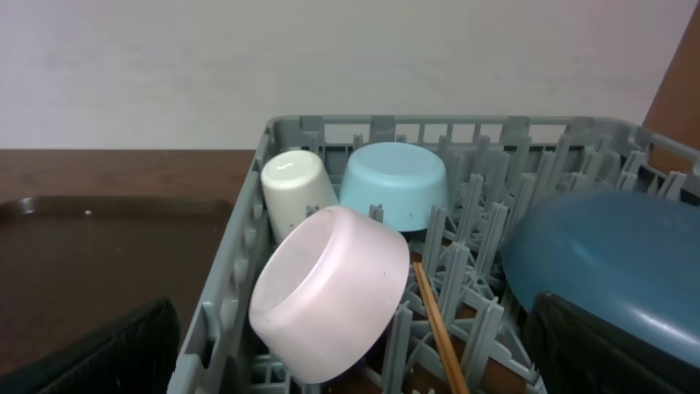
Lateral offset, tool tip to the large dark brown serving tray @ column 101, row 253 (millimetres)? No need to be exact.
The off-center distance of the large dark brown serving tray @ column 101, row 253 from the gripper centerline is 260 mm left.

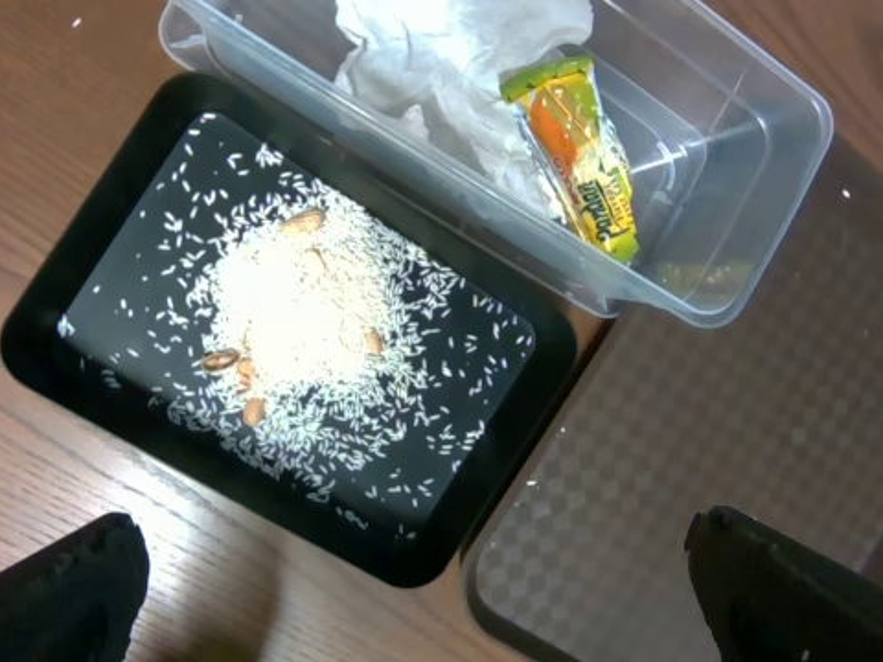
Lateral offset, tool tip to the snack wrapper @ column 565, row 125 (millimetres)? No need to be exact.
The off-center distance of the snack wrapper @ column 565, row 125 from the gripper centerline is 87 mm right.

